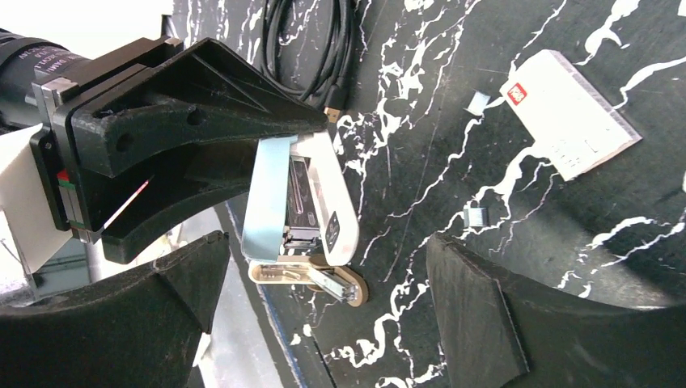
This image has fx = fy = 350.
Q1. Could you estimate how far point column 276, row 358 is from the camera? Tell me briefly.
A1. Approximately 47.0 centimetres.

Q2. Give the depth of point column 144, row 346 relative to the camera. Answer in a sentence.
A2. The camera is 8.4 centimetres from point column 144, row 346.

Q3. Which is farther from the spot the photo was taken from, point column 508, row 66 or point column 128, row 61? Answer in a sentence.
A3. I think point column 508, row 66.

